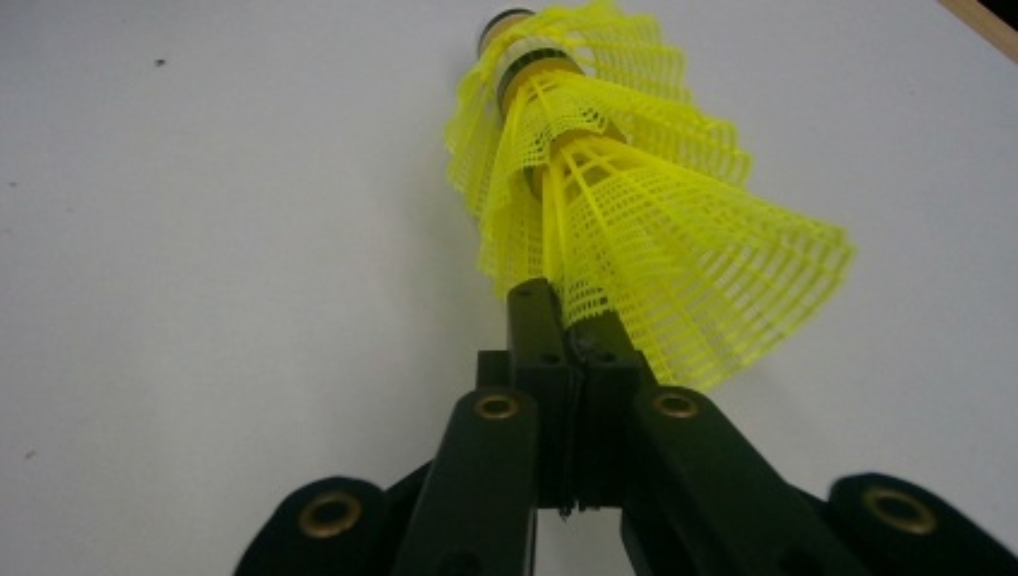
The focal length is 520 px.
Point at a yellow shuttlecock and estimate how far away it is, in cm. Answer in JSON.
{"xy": [599, 174], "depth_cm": 10.5}
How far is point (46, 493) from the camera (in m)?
0.100
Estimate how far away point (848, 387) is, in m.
0.148
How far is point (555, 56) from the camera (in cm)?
13.5
